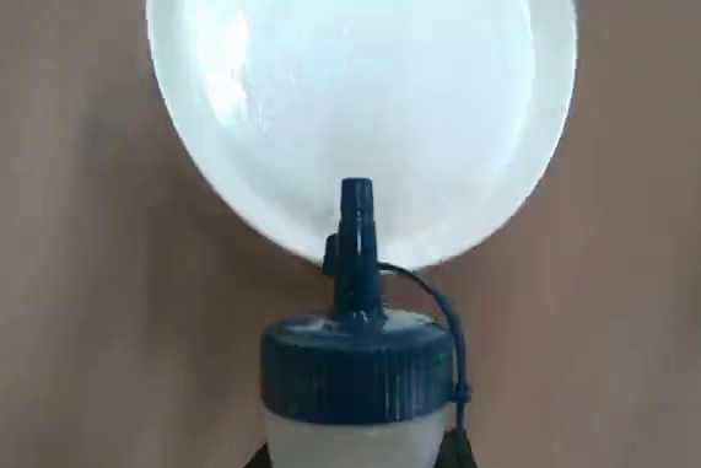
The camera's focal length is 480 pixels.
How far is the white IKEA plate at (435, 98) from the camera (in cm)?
21.4
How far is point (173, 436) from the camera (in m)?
0.228
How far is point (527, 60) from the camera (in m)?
0.226
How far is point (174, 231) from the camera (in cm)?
20.5
